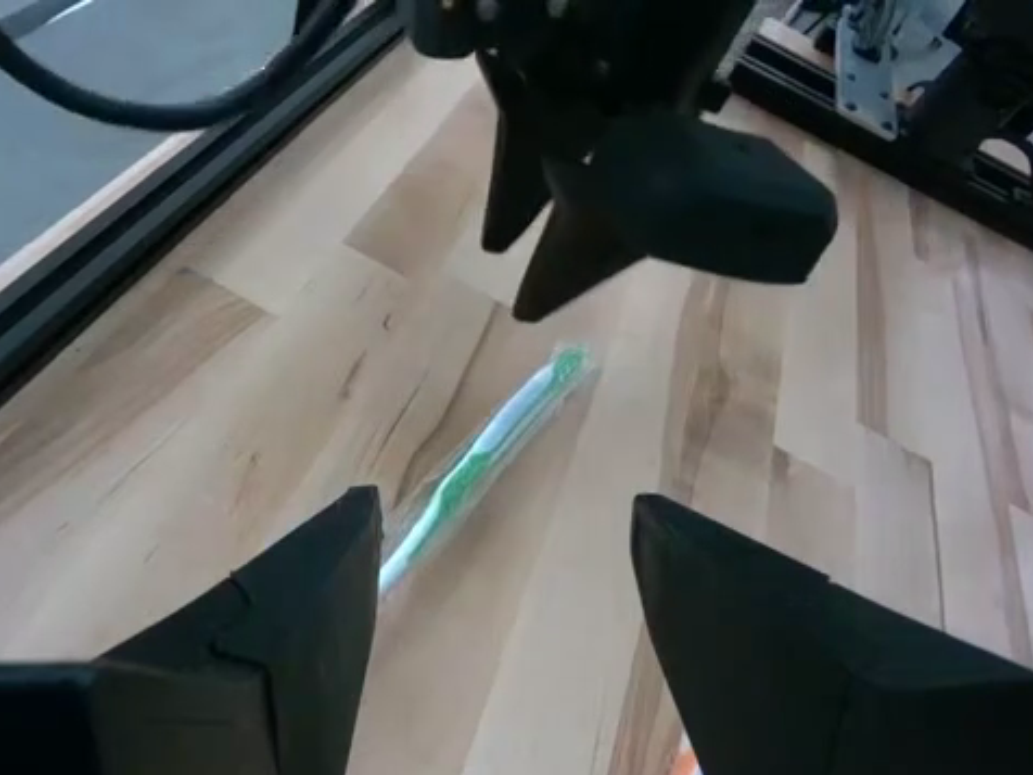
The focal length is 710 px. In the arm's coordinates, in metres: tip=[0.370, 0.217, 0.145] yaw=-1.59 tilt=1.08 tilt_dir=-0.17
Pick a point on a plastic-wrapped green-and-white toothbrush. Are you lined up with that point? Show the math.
Plastic-wrapped green-and-white toothbrush: pixel (547, 389)
Where the gripper would land if it went straight down: (367, 742)
Error right in the picture ≈ 0.066 m
Error up in the picture ≈ 0.141 m
Picture right, in the arm's axes = (cos(yaw), sin(yaw)) = (cos(-1.59), sin(-1.59)) = (-0.019, -1.000)
Picture up, in the arm's axes = (-sin(yaw), cos(yaw)) = (1.000, -0.019)
Move = error right × picture right + error up × picture up = 0.066 × (-0.019, -1.000) + 0.141 × (1.000, -0.019) = (0.140, -0.069) m
Goal = tip + move = (0.370, 0.217) + (0.140, -0.069) = (0.510, 0.148) m
Distance to move = √(0.140² + (-0.069)²) = 0.156 m
Lined up (within 0.02 m)? 0.156 ≥ 0.02, so no
